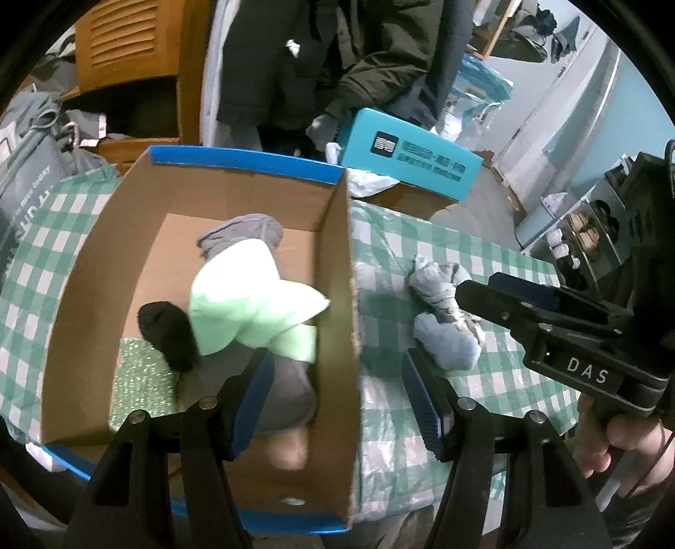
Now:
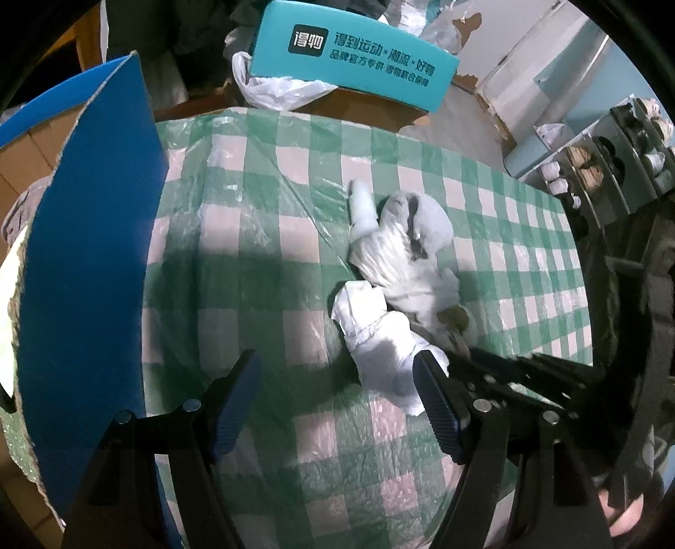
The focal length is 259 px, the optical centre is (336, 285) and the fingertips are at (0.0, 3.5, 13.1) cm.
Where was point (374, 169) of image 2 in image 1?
[434, 250]
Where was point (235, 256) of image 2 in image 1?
[375, 291]
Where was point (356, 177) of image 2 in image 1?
[425, 254]
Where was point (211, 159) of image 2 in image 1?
[355, 234]
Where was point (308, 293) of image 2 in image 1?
[405, 316]
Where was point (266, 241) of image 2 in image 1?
[388, 286]
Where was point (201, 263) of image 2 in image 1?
[360, 292]
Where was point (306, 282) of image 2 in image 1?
[406, 310]
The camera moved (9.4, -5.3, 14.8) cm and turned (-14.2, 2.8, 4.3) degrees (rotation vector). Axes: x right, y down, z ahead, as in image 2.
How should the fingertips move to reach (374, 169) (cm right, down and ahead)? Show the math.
Match in image 1: (434, 250)
Lens distortion: too large to triangulate
Estimated depth ≈ 22.1 cm
Right of the camera ≈ 3.6 cm
Down from the camera ≈ -10.7 cm
From the fingertips = (right, down, depth) − fingertips = (3.6, -10.7, 22.1) − (0.0, 3.5, 13.1) = (3.6, -14.2, 9.0) cm
Would closing now pinch that exact spot? no
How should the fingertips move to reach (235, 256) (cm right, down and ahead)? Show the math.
Match in image 1: (375, 291)
Lens distortion: small
Corrected for the turn = (375, 291) rotated by (14.2, -2.8, -4.3) degrees = (361, 223)
Disparity in x = 361 − 235 = 126 px
Pixels from centre = 361 − 336 = 25 px
Depth = (focal length × move right − pixels from centre × move ahead) / disparity = (259 × 9.4 − 25 × 14.8) / 126 = (2434.6 − 370) / 126 = 2064.6 / 126 = 16.4 cm
Right of the camera ≈ -6.7 cm
Down from the camera ≈ -1.9 cm
From the fingertips = (right, down, depth) − fingertips = (-6.7, -1.9, 16.4) − (0.0, 3.5, 13.1) = (-6.7, -5.4, 3.3) cm
Would closing now pinch that exact spot? no
